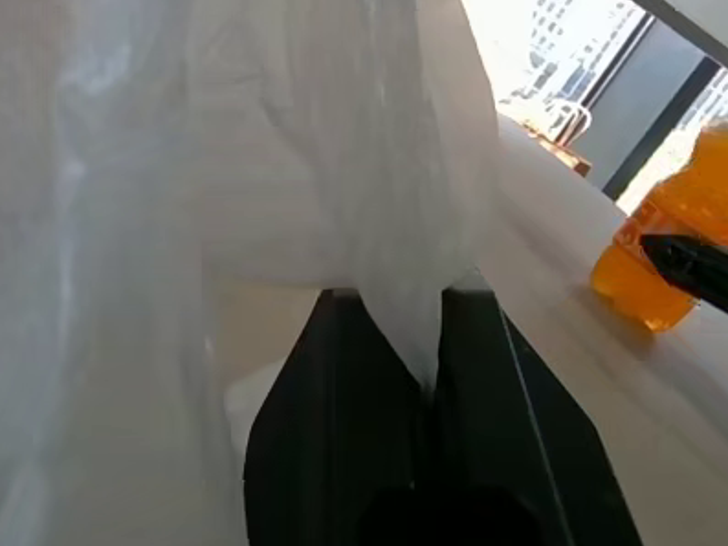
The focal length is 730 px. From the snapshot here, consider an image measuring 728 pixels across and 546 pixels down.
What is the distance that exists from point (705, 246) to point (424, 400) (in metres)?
0.39

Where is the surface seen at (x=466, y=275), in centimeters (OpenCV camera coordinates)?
(1.0, 0.0, 7.6)

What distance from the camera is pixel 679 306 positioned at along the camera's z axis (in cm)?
42.3

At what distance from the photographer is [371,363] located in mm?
68

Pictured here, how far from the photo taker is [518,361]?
0.07m

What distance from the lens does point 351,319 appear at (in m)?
0.07

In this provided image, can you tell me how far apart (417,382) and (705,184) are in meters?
0.39

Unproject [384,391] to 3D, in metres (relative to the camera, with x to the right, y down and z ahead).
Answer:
(0.002, 0.011, 0.067)

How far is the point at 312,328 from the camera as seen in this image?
73 mm

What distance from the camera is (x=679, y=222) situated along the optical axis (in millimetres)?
418

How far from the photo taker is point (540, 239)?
484 millimetres

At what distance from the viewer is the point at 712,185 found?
0.41m

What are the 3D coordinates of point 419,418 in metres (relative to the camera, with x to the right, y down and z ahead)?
(0.005, 0.013, 0.068)

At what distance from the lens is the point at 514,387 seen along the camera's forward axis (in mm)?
67
